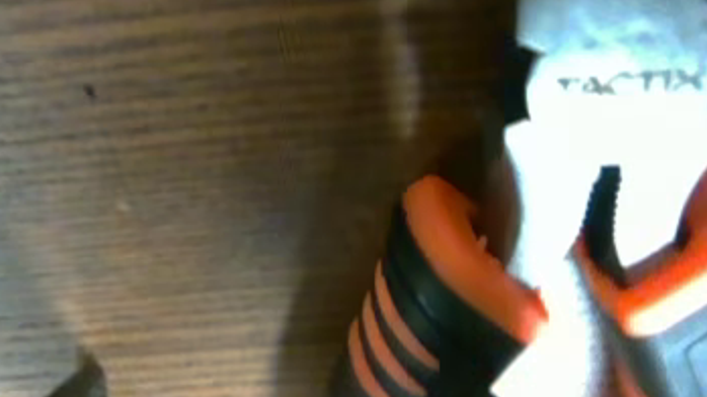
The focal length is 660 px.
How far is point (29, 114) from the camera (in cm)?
7.2
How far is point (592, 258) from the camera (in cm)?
7.0
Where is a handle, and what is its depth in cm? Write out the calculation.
Position in the image: (450, 319)
Opposite edges: (347, 340), (485, 393)
Span in the image = √((485 - 347)² + (393 - 340)²) = 148 px
Actual span ≈ 1.7 cm
Depth = focal length · actual span / span in the image = 660 · 1.7 / 148 = 7.6 cm
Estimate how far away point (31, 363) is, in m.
0.094
